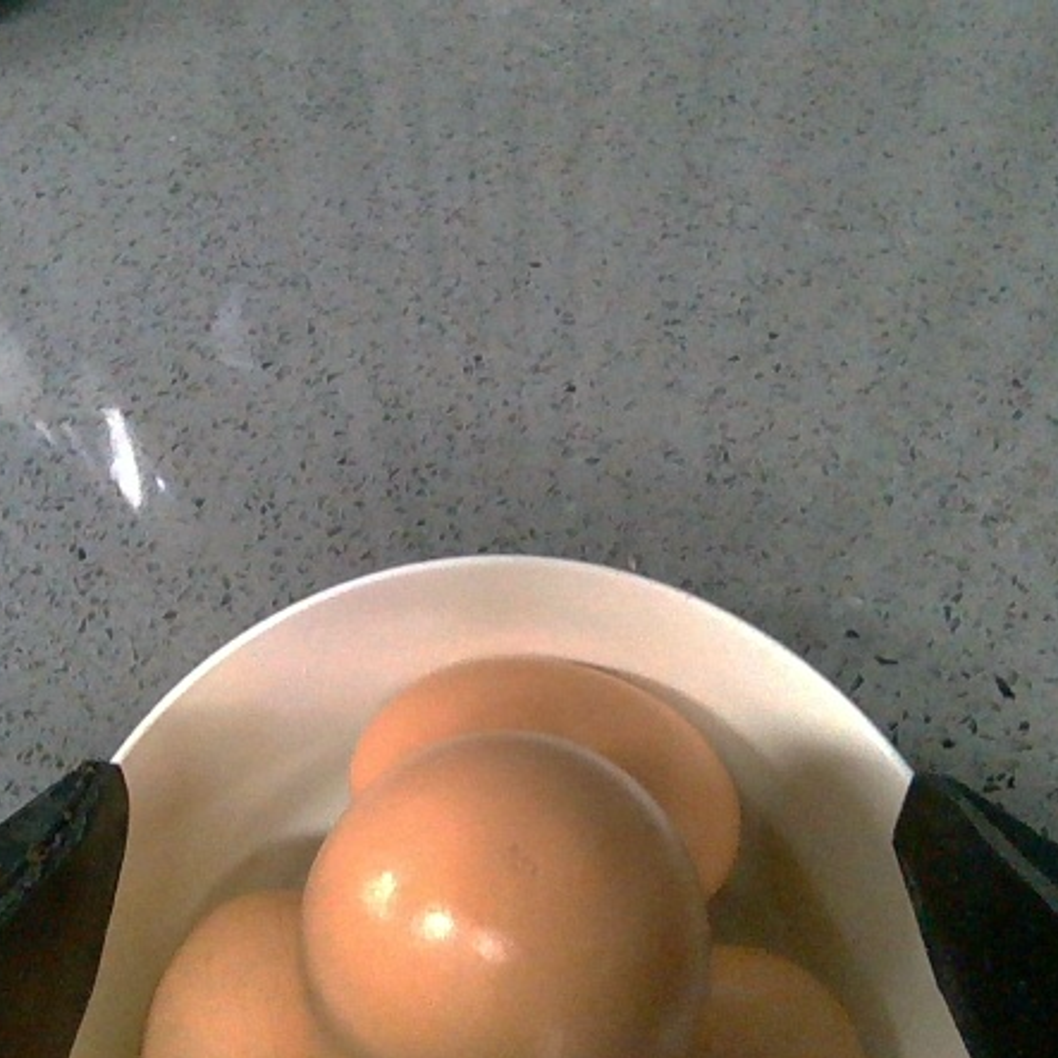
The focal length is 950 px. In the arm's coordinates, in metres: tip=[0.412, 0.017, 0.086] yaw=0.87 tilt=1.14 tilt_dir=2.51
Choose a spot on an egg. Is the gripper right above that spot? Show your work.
Egg: at (505, 944)
Where the gripper would land: (496, 798)
Offset right in the picture ~ 0.001 m
Offset up in the picture ~ -0.017 m
Picture right, in the arm's axes = (cos(yaw), sin(yaw)) = (cos(0.87), sin(0.87)) = (0.645, 0.764)
Picture up, in the arm's axes = (-sin(yaw), cos(yaw)) = (-0.764, 0.645)
Move = offset right * picture right + offset up * picture up = 0.001 * (0.645, 0.764) + (-0.017) * (-0.764, 0.645) = (0.014, -0.010) m
New position = tip + move = (0.412, 0.017) + (0.014, -0.010) = (0.426, 0.007) m
Distance to move = sqrt(0.014**2 + (-0.010)**2) = 0.017 m
Lined up (within 0.02 m)? 0.017 < 0.02, so yes
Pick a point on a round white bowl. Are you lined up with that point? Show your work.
Round white bowl: at (232, 720)
Where the gripper would land: (496, 798)
Offset right in the picture ~ -0.038 m
Offset up in the picture ~ 0.024 m
Picture right, in the arm's axes = (cos(yaw), sin(yaw)) = (cos(0.87), sin(0.87)) = (0.645, 0.764)
Picture up, in the arm's axes = (-sin(yaw), cos(yaw)) = (-0.764, 0.645)
Move = offset right * picture right + offset up * picture up = -0.038 * (0.645, 0.764) + 0.024 * (-0.764, 0.645) = (-0.043, -0.014) m
New position = tip + move = (0.412, 0.017) + (-0.043, -0.014) = (0.369, 0.003) m
Distance to move = sqrt((-0.043)**2 + (-0.014)**2) = 0.045 m
Lined up (within 0.02 m)? 0.045 >= 0.02, so no
